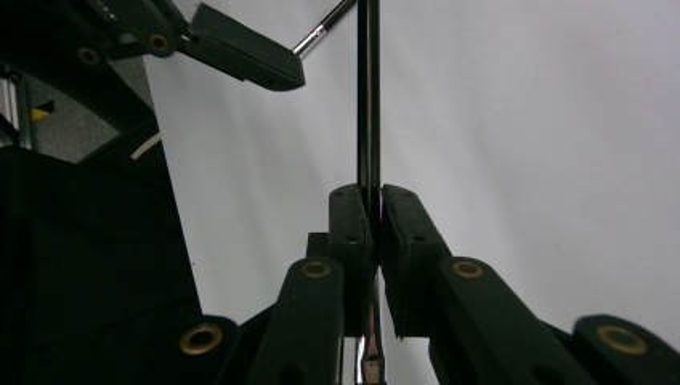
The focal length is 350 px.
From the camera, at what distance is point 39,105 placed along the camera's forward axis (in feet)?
4.08

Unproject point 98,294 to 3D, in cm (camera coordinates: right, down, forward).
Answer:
(-17.0, 7.3, 24.5)

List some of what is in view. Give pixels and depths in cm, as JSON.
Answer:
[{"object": "thin black pen", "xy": [366, 97], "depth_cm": 8.9}]

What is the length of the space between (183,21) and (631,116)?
21.9 centimetres

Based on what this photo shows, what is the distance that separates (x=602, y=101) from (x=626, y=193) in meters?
0.05

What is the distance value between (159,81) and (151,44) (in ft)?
0.52

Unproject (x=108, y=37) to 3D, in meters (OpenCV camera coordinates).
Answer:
(-0.076, -0.051, 0.113)

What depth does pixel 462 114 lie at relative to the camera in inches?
7.98

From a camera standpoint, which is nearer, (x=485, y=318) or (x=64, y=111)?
(x=485, y=318)

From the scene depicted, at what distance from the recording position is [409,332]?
0.258 feet

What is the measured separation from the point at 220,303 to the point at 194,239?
44mm

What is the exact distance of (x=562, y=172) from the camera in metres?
0.18

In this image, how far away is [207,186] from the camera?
0.739ft

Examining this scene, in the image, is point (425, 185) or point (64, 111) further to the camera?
point (64, 111)

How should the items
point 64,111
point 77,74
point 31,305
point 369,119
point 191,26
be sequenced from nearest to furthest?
point 369,119
point 191,26
point 31,305
point 77,74
point 64,111

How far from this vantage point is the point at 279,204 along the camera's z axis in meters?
0.21

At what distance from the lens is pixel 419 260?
75 mm

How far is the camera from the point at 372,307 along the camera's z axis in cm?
8.4
